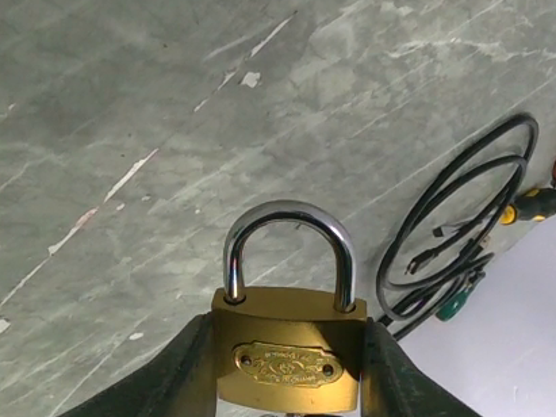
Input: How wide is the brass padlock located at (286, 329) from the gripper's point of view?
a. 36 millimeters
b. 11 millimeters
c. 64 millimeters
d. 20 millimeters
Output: a.
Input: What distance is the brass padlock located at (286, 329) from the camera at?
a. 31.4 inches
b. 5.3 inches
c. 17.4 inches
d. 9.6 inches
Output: b.
